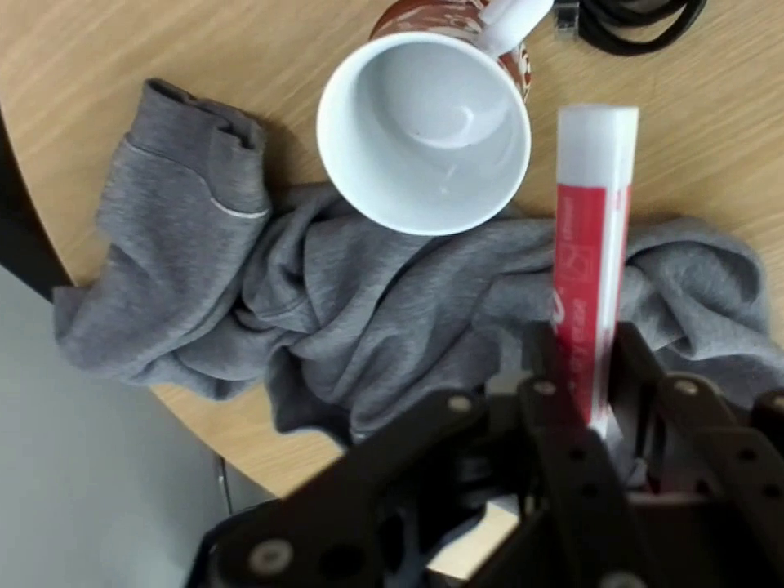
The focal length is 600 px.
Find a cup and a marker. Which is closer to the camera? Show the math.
Cup: pixel (423, 140), depth ≈ 34.2 cm
Marker: pixel (582, 246), depth ≈ 14.8 cm
Comparison: 14.8 < 34.2
Closer: marker
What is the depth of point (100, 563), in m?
1.30
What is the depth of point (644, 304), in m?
0.34
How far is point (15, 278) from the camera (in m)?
1.39
